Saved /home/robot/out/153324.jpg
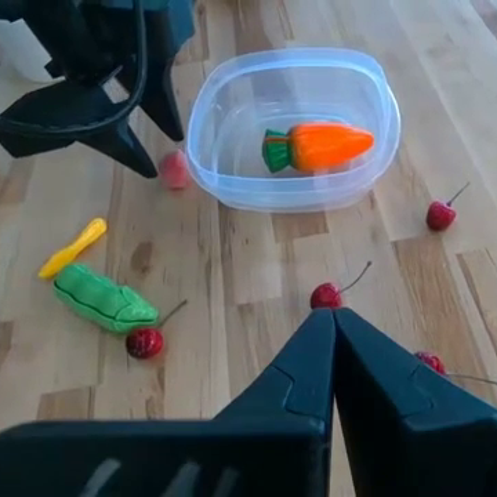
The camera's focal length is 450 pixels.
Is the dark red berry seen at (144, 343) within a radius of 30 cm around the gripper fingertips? Yes
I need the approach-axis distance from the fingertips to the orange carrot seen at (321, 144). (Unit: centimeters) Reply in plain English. Looks like 29.0 cm.
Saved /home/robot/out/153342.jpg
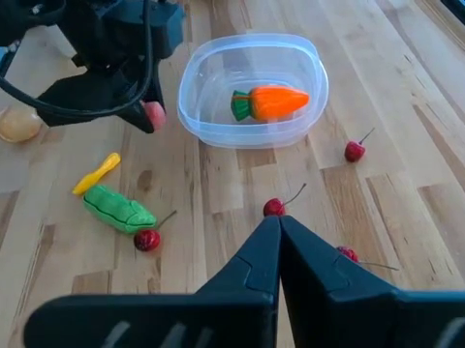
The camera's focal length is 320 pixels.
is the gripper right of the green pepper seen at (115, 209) Yes
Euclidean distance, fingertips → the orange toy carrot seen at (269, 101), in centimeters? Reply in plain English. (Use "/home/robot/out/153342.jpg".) Distance is 29.0 cm.
